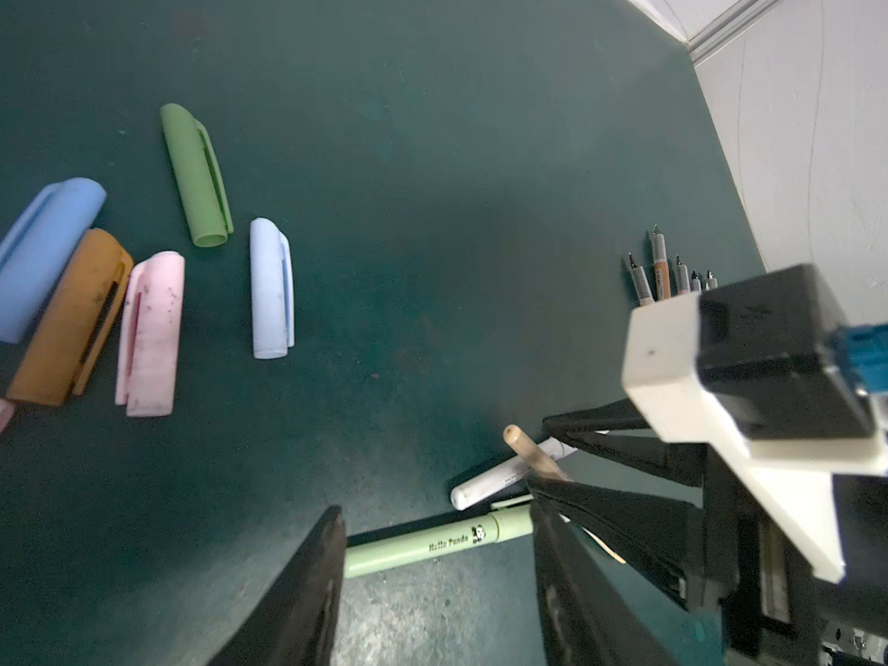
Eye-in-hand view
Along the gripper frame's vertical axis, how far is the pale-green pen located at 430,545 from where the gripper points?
8.2 cm down
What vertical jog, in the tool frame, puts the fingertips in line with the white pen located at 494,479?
8.0 cm down
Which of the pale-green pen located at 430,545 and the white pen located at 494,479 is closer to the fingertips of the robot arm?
pale-green pen
